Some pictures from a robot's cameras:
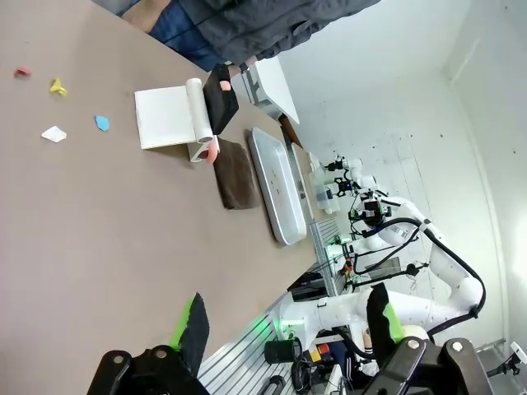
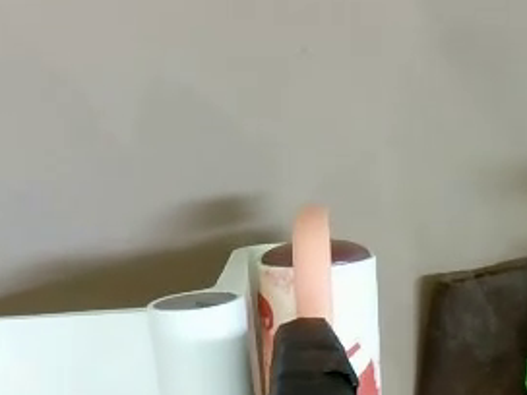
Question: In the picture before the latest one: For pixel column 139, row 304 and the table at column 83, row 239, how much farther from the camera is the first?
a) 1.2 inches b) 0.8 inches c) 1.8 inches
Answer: c

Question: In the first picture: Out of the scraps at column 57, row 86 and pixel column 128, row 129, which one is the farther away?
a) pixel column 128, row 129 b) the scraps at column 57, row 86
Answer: a

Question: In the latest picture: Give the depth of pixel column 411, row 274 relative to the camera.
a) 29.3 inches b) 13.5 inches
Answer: b

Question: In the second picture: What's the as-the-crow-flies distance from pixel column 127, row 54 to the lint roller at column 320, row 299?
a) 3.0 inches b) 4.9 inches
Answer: b

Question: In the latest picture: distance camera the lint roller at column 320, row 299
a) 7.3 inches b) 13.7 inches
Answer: a

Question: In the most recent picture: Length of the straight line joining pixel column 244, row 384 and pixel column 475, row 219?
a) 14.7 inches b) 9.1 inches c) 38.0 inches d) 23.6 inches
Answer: b

